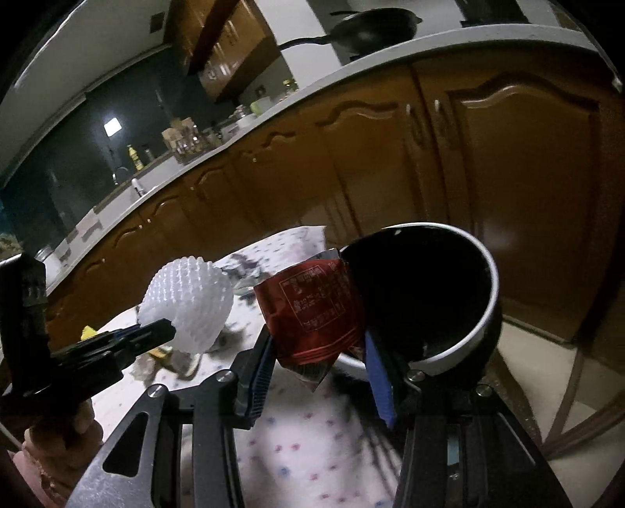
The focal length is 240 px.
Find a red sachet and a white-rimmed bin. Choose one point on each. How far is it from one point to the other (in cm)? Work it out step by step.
Red sachet: pixel (313, 313), depth ≈ 10.4 cm
White-rimmed bin: pixel (490, 274), depth ≈ 18.2 cm
Gap across the image ≈ 16.5 cm
Depth gap = 18.2 − 10.4 = 7.8 cm
Distance = √(gap across the image² + depth gap²) = √(16.5² + 7.8²) = 18.3 cm
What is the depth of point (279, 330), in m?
0.106
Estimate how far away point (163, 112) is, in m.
1.488
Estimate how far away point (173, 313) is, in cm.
15.5
